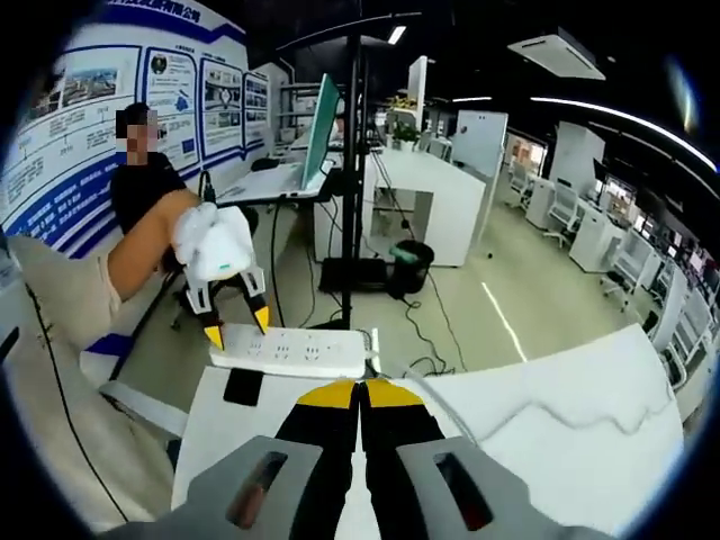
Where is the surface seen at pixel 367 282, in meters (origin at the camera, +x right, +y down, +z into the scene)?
(0.053, 0.063, 1.569)

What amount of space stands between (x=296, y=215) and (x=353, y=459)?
2.659m

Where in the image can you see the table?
(540, 450)

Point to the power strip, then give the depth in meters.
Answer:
(295, 351), 0.304 meters

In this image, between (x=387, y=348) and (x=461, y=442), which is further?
(x=387, y=348)

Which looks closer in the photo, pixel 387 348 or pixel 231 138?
pixel 387 348

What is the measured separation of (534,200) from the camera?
2901mm

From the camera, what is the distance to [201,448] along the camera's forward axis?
17.6cm

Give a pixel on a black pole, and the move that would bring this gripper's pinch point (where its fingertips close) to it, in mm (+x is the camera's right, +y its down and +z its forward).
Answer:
(351, 180), offset (-32, -305, 475)

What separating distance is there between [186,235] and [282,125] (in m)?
4.820

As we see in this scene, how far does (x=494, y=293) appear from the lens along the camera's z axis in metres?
1.627

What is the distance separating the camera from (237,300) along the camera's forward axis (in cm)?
144.6

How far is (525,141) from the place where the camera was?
3.533m

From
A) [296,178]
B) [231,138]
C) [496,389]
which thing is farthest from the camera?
[231,138]

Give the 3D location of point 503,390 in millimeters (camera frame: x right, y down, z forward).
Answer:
(209, 171, 266)

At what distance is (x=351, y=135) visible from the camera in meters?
0.533

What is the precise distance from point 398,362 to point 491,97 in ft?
18.202

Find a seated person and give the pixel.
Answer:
(146, 169)

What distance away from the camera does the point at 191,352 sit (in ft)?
3.561

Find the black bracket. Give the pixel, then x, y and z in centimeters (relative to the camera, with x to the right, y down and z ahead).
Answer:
[242,386], at (-15.4, 14.9, 26.0)

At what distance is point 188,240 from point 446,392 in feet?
1.127

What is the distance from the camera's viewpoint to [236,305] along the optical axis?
141.2 centimetres
